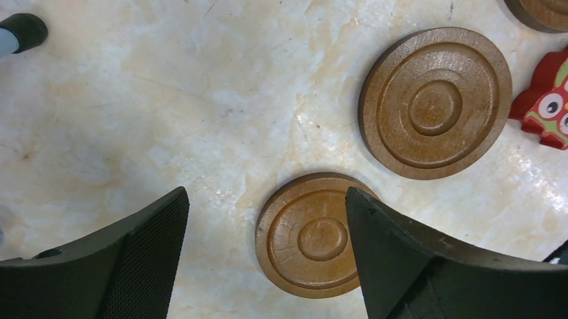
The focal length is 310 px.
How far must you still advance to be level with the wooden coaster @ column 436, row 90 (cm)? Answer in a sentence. The along-axis distance from the fingertips to the wooden coaster @ column 436, row 90 works out to 9.9 centimeters.
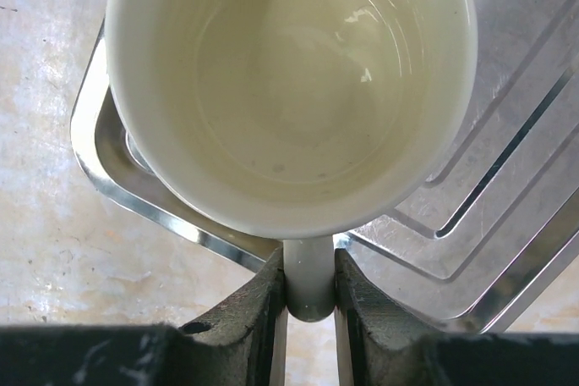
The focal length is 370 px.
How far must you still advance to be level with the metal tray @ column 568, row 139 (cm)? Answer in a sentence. The along-axis distance from the fingertips to the metal tray @ column 568, row 139 works out to 6.5 centimeters.
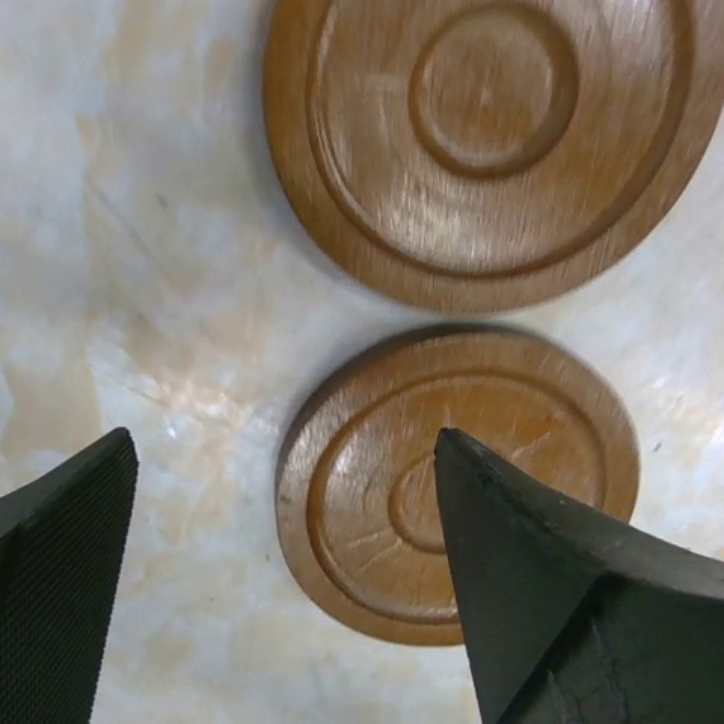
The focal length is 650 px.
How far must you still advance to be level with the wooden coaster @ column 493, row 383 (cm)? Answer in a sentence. The along-axis distance from the fingertips to the wooden coaster @ column 493, row 383 works out to 3.2 centimeters.
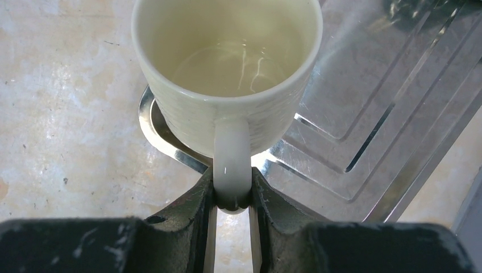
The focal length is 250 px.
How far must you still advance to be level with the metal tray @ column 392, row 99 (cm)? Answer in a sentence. The along-axis distance from the fingertips to the metal tray @ column 392, row 99 works out to 9.2 centimeters.
